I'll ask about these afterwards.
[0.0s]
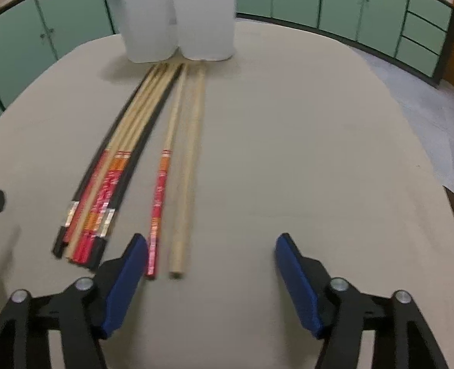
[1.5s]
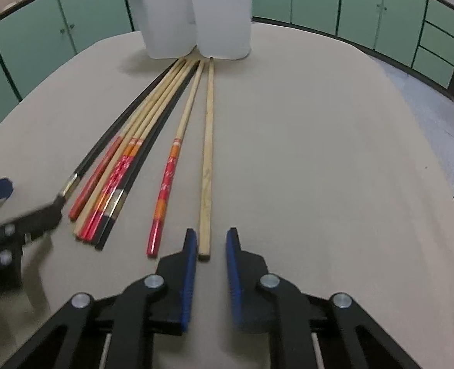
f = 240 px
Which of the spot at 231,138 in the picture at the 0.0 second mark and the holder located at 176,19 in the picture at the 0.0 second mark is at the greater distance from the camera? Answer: the holder located at 176,19 in the picture at the 0.0 second mark
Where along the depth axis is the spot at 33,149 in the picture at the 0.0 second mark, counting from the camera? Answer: 18.3 centimeters
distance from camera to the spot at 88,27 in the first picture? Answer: 104.9 centimeters
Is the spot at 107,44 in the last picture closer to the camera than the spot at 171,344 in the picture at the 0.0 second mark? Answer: no
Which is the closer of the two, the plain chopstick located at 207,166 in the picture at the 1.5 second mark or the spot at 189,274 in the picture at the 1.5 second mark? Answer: the spot at 189,274 in the picture at the 1.5 second mark
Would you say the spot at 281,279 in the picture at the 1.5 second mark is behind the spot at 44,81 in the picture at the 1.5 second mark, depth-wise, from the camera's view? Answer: no
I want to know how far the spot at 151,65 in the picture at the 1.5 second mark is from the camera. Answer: 27.1 centimeters
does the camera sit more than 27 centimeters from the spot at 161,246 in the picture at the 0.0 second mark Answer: no
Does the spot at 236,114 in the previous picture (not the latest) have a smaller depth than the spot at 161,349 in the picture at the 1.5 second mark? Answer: no
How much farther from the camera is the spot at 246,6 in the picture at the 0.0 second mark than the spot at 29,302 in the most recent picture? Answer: 179.1 centimeters
